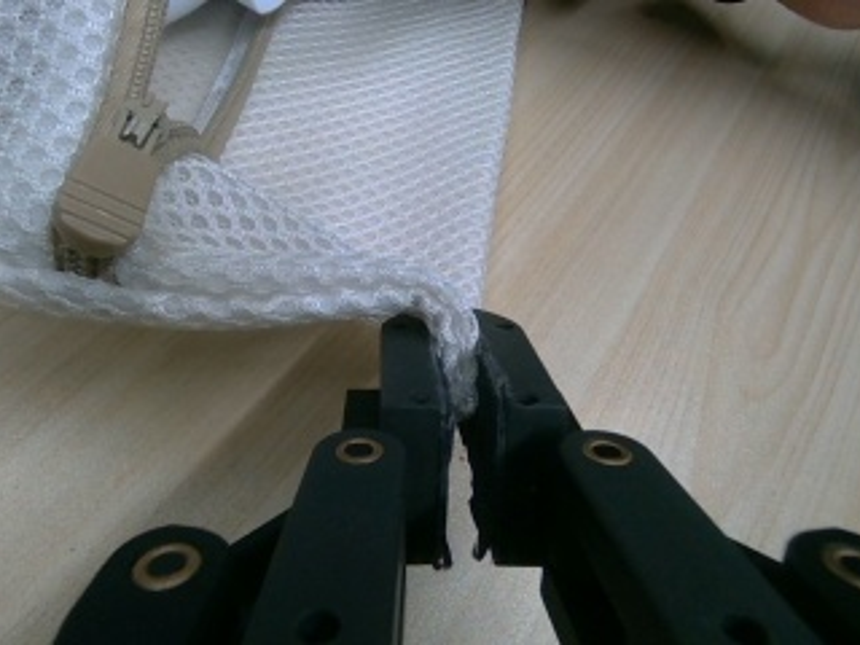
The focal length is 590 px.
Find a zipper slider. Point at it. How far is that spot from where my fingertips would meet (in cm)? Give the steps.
Where the fingertips would meet: at (445, 361), depth ≈ 11.4 cm
Zipper slider: at (119, 165), depth ≈ 8.9 cm
Ahead = object depth - fingertip depth = 8.9 - 11.4 = -2.5 cm
Right of the fingertips ≈ -5.2 cm
Down from the fingertips ≈ -3.2 cm
Total distance = √(ahead² + right² + down²) = √((-2.5)² + (-5.2)² + (-3.2)²) = 6.6 cm
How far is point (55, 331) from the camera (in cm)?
11.5
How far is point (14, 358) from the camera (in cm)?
11.1
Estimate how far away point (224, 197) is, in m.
0.11
